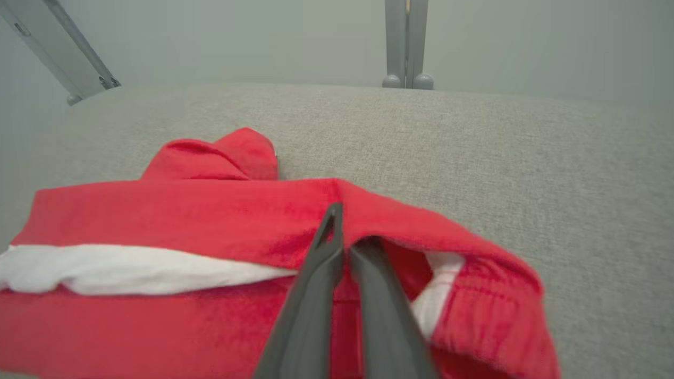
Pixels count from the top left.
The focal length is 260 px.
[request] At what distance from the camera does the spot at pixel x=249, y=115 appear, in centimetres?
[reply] The depth is 26.7cm.
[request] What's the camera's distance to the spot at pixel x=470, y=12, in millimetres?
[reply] Around 434mm.
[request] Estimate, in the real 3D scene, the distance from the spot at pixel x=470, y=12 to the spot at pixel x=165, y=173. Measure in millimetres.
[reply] It's about 525mm.
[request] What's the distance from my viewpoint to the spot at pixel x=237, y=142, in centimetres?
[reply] It's roughly 16.4cm from the lens.
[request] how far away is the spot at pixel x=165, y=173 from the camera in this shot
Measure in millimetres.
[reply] Roughly 134mm from the viewpoint.
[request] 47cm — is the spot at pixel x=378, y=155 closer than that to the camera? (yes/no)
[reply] Yes
